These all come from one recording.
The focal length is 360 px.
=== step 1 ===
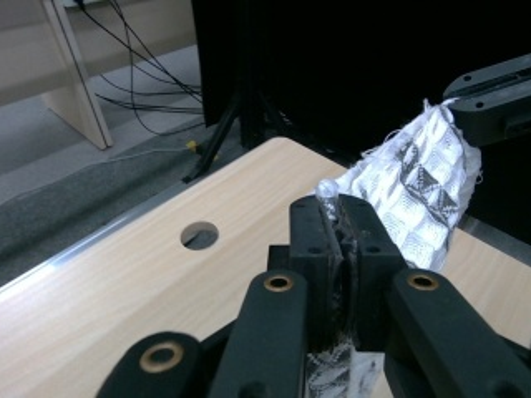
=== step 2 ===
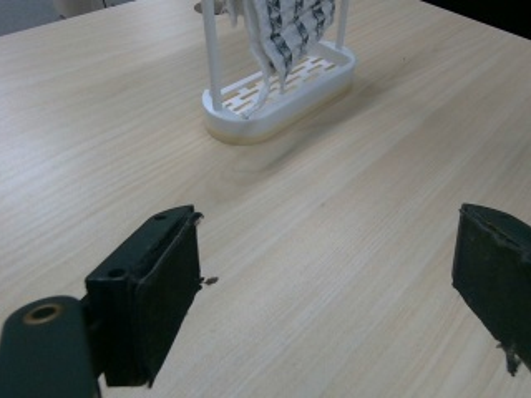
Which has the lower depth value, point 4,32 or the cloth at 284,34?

The cloth at 284,34

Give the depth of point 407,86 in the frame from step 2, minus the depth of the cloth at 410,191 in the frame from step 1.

25.2 cm

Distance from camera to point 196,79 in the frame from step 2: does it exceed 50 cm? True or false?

False

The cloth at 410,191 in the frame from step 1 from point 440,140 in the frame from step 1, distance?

3.9 cm

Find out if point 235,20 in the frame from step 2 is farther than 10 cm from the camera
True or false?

True

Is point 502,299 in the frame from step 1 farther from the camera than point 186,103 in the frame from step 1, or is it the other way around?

Point 186,103 in the frame from step 1

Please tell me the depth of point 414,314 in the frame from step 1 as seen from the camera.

5.9 cm

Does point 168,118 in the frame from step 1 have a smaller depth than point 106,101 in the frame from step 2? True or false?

False

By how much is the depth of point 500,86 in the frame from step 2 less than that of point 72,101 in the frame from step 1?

129.2 cm

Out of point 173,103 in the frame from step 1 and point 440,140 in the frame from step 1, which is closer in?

Point 440,140 in the frame from step 1

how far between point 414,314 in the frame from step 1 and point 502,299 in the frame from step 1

43.6 cm

